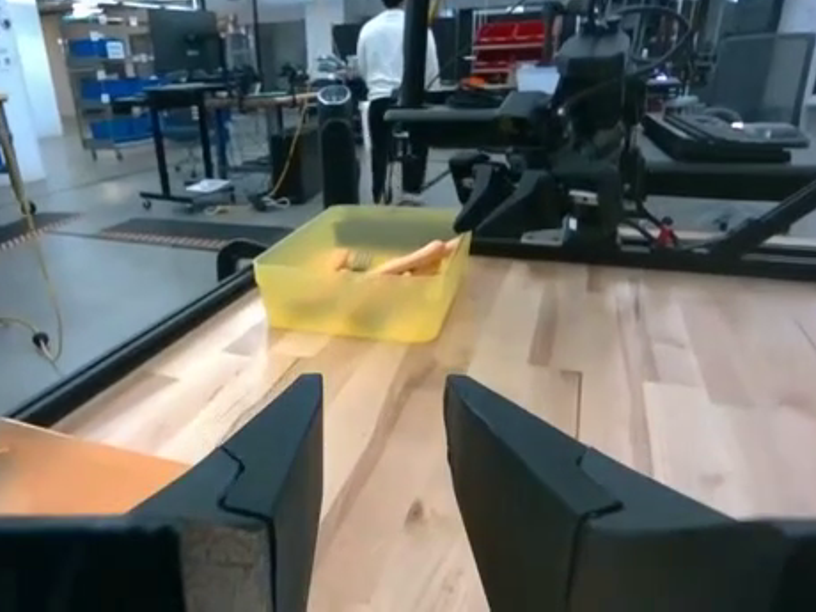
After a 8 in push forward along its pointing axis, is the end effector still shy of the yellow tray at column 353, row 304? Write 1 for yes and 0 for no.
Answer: 1
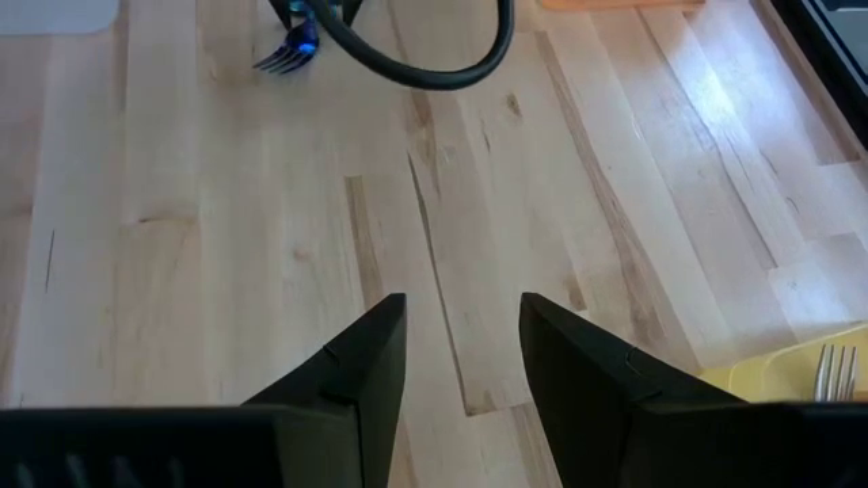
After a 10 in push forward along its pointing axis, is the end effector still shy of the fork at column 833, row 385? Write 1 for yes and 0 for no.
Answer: 0
